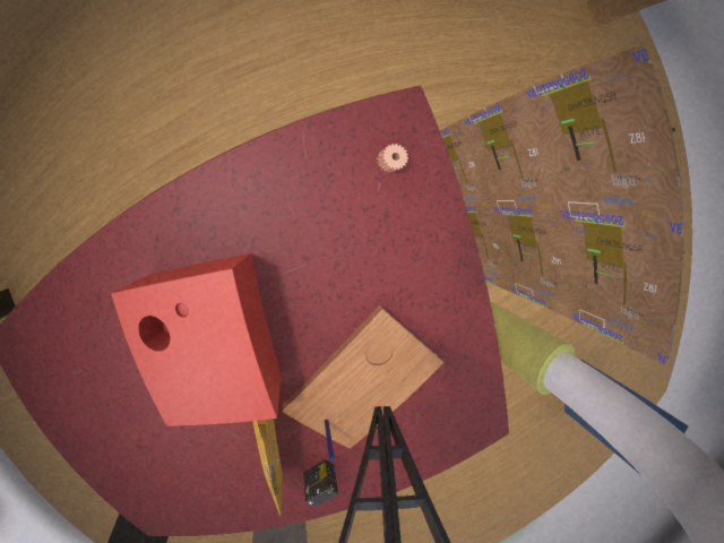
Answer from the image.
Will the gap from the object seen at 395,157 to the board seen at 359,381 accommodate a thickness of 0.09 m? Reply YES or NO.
YES.
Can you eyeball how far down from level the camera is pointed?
About 74 deg.
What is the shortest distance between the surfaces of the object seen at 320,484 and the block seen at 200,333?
About 0.15 m.
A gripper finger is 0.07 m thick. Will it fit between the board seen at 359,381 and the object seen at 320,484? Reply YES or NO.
NO.
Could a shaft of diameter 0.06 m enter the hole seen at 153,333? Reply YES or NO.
NO.
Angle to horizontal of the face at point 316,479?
About 90 deg.
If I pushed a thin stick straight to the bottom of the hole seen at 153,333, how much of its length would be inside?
About 0.04 m.
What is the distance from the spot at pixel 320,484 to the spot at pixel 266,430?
About 0.13 m.
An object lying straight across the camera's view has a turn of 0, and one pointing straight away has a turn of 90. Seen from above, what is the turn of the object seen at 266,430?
About 87 deg.
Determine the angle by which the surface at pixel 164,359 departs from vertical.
About 90 deg.
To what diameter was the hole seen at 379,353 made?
About 0.03 m.
